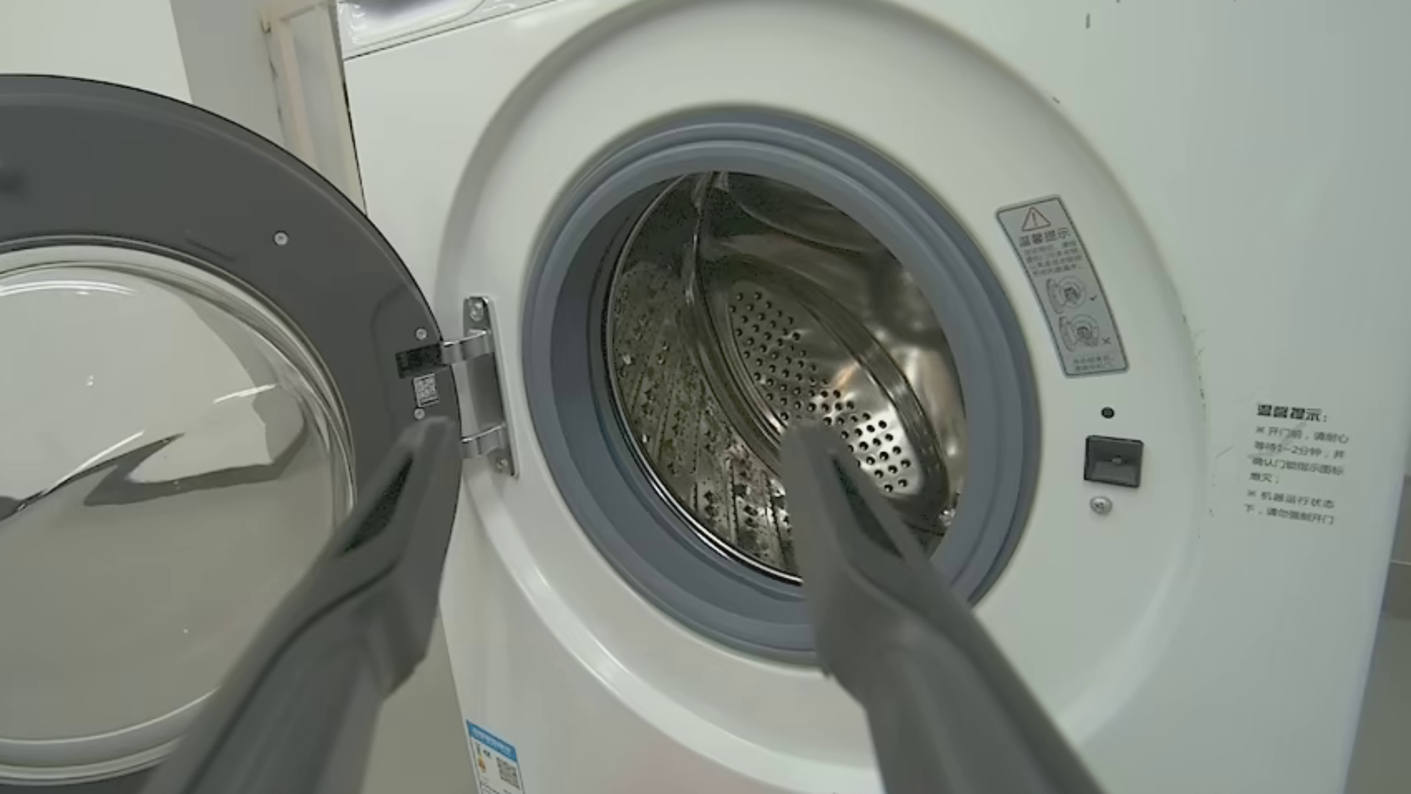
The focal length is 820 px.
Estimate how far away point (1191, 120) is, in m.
0.289
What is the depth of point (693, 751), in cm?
54.6
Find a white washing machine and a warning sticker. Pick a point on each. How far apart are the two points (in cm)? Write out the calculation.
White washing machine: at (902, 27), depth ≈ 35.4 cm
Warning sticker: at (1035, 223), depth ≈ 34.7 cm
Offset across the image ≈ 10.2 cm
Depth offset = 35.4 − 34.7 = 0.7 cm
Distance = √(offset across the image² + depth offset²) = √(10.2² + 0.7²) = 10.2 cm
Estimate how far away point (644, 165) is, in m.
0.465
